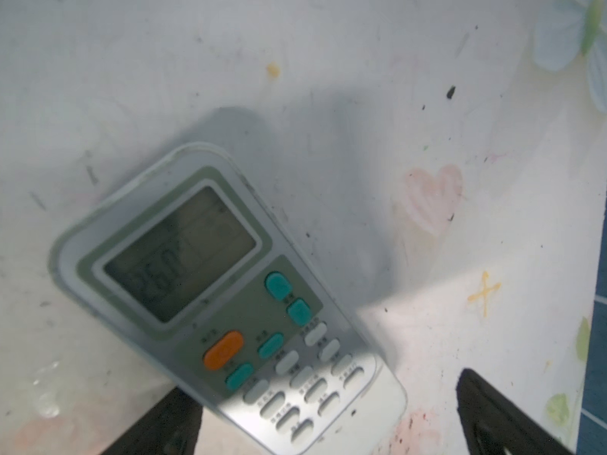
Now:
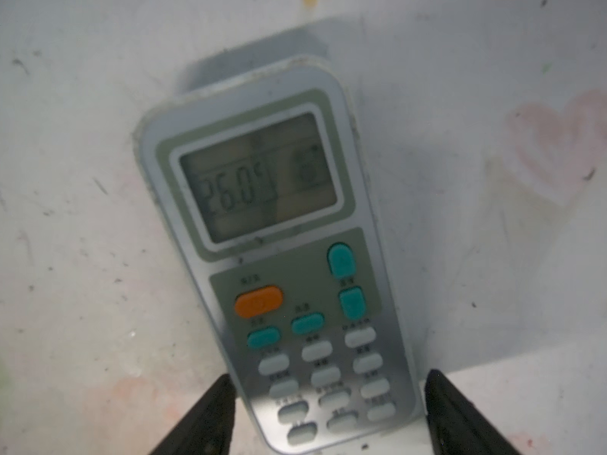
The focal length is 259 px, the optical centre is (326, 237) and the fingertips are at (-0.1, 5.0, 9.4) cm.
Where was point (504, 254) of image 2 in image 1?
[405, 271]
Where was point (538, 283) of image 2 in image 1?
[425, 291]
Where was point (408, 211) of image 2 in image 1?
[341, 237]
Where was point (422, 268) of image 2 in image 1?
[350, 282]
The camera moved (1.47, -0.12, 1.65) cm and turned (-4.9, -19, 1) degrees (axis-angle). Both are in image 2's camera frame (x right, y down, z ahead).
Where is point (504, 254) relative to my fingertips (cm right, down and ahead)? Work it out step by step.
Same point in image 1: (405, 271)
Lens distortion: small
With the camera's turn undone = (405, 271) rotated by (4.9, 19, -1) degrees = (513, 250)
Shift in x = 513 − 504 = 9 px, too small to triangulate
Estimated depth ≈ 9.1 cm
Right of the camera = (x − centre x) × depth / focal length = (504 − 326) × 9.1 / 259 = 6.3 cm
Down from the camera = (y − centre y) × depth / focal length = (254 − 237) × 9.1 / 259 = 0.6 cm
From the fingertips = (right, down, depth) − fingertips = (6.3, 0.6, 9.1) − (-0.1, 5.0, 9.4) = (6.4, -4.4, -0.3) cm
Would the fingertips close on that exact spot? no
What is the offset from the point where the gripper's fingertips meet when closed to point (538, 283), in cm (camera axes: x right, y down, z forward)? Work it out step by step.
Same point in image 1: (425, 291)
Lens distortion: small
With the camera's turn undone = (425, 291) rotated by (4.9, 19, -1) degrees = (541, 274)
Shift in y = 274 − 283 = -9 px, too small to triangulate
Estimated depth ≈ 9.5 cm
Right of the camera ≈ 7.8 cm
Down from the camera ≈ 1.5 cm
From the fingertips = (right, down, depth) − fingertips = (7.8, 1.5, 9.5) − (-0.1, 5.0, 9.4) = (7.9, -3.5, 0.1) cm
Would the fingertips close on that exact spot? no
